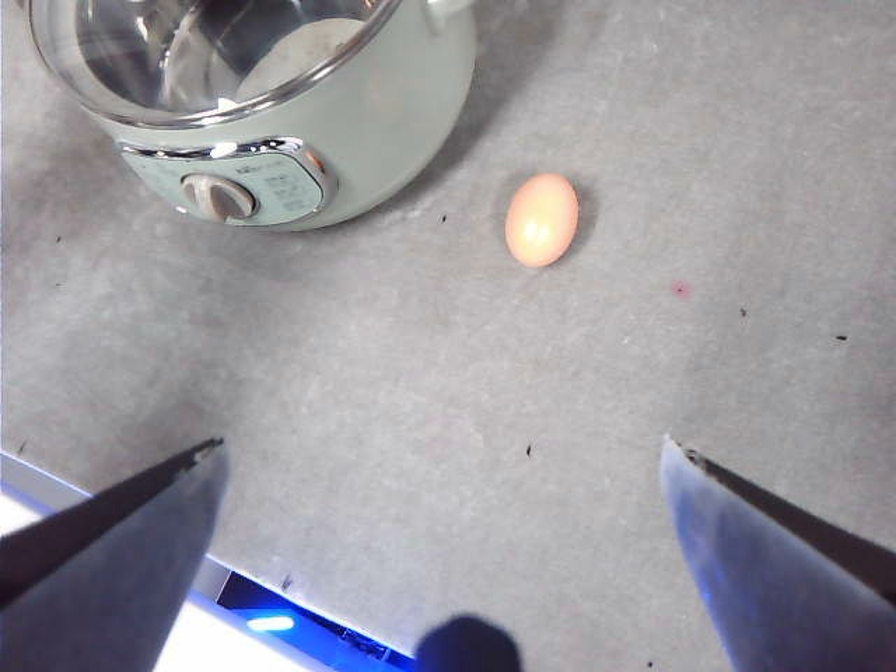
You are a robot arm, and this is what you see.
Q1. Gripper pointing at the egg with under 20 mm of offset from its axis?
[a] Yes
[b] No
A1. b

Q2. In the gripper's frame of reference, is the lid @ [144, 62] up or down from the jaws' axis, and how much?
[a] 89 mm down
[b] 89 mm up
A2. b

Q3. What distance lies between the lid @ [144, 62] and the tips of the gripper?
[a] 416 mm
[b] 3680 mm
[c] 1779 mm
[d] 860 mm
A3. a

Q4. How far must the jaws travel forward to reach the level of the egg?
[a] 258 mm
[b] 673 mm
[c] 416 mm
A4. a

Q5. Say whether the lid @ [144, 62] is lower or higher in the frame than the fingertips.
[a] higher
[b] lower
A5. a

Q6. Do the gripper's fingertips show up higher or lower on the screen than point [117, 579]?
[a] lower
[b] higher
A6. b

